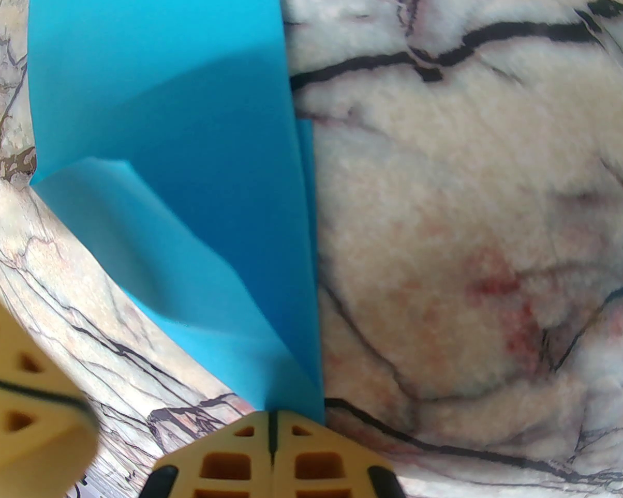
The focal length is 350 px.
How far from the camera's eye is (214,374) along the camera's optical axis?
3.67 inches

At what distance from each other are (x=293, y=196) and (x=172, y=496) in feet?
0.206

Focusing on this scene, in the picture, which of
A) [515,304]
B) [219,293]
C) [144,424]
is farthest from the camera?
[144,424]

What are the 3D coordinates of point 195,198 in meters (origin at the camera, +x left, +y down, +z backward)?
(0.025, -0.011, -0.073)

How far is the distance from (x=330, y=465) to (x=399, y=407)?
0.021 m

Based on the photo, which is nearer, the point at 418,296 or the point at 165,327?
the point at 418,296

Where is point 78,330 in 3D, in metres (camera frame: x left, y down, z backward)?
(0.101, 0.036, -0.124)

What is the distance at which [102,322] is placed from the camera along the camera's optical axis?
11.2 centimetres

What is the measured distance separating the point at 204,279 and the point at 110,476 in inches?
10.25

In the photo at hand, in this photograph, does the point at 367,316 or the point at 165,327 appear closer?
the point at 367,316

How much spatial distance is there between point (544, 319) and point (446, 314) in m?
0.022

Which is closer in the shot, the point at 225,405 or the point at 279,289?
the point at 279,289

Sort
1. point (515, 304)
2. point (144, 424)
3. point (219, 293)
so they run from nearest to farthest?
point (515, 304)
point (219, 293)
point (144, 424)

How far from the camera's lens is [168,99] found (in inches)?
2.66

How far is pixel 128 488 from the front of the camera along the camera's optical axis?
0.192 metres

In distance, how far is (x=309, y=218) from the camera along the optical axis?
0.219ft

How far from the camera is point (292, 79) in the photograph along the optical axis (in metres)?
0.061

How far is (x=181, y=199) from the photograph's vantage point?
7.4cm

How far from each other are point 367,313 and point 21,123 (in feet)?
0.500

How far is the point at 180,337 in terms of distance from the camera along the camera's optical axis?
93 millimetres

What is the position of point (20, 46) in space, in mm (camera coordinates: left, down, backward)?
(126, -93, -88)

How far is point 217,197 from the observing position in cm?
7.1
